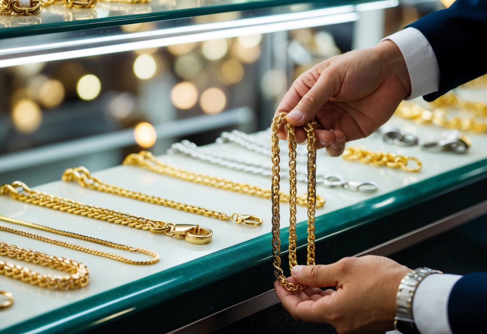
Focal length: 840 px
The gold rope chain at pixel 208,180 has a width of 0.4 inches.
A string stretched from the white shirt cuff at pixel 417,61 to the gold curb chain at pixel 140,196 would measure 12.5 inches.
